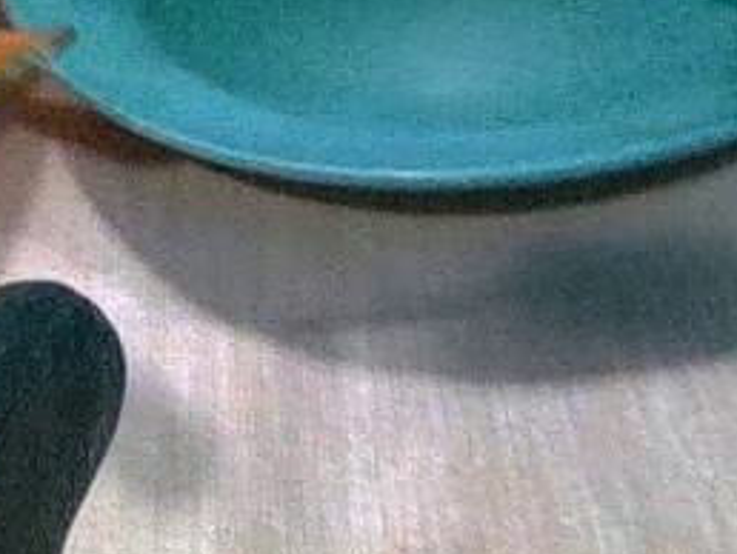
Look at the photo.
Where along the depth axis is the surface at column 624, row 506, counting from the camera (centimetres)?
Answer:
The surface at column 624, row 506 lies at roughly 18.1 cm from the camera.
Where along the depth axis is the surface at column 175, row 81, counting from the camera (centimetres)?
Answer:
The surface at column 175, row 81 lies at roughly 22.8 cm from the camera.
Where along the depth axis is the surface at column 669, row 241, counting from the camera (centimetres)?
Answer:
The surface at column 669, row 241 lies at roughly 20.8 cm from the camera.
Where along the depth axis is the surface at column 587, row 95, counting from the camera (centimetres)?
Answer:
The surface at column 587, row 95 lies at roughly 22.9 cm from the camera.
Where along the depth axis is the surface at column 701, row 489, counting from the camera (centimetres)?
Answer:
The surface at column 701, row 489 lies at roughly 18.0 cm from the camera.
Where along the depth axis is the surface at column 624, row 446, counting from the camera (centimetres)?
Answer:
The surface at column 624, row 446 lies at roughly 18.7 cm from the camera.
